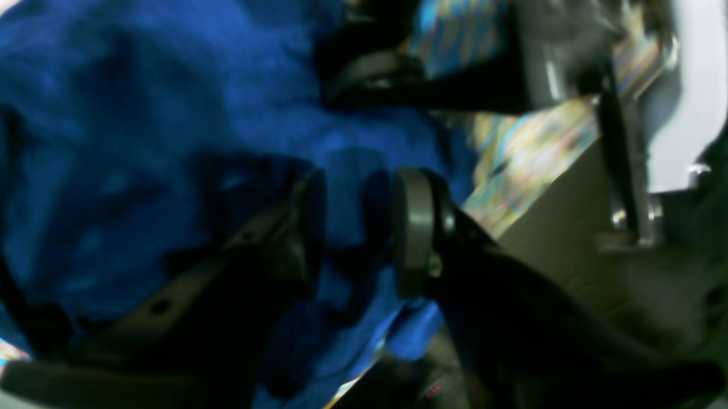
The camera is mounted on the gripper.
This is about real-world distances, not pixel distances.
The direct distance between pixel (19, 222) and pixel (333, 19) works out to 6 inches.
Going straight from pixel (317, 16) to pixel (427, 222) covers 4 inches.
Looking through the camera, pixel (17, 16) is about 4 inches away.
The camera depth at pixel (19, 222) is 4 inches.
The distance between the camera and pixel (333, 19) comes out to 6 inches.
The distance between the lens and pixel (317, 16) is 6 inches.
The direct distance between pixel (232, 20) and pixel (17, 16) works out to 3 inches.
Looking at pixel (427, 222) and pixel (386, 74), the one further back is pixel (386, 74).
